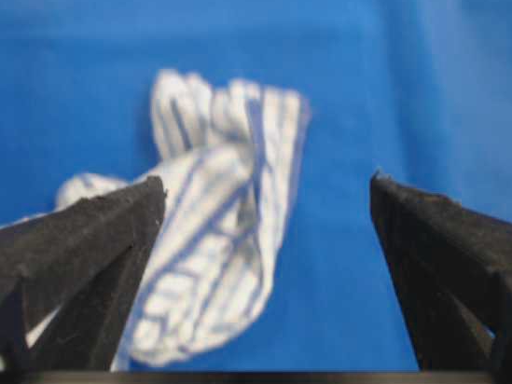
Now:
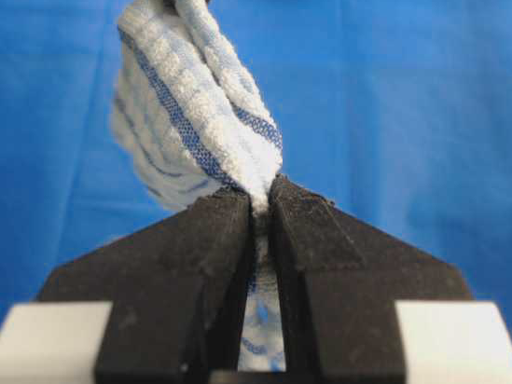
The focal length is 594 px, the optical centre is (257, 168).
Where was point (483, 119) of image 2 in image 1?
out of view
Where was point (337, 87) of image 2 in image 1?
out of view
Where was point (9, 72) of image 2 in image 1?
out of view
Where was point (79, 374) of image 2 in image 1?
moved
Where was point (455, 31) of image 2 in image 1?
out of view
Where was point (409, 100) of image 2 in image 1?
out of view
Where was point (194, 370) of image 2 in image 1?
on the gripper
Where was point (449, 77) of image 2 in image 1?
out of view
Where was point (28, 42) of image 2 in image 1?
out of view
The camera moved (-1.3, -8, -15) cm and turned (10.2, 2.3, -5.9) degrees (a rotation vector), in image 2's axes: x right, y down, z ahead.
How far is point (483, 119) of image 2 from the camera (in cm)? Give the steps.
Same point in image 1: out of view, so can't triangulate
Depth by eye ≈ 64.6 cm
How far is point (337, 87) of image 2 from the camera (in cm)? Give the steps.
Same point in image 1: out of view, so can't triangulate
Depth by eye ≈ 65.9 cm
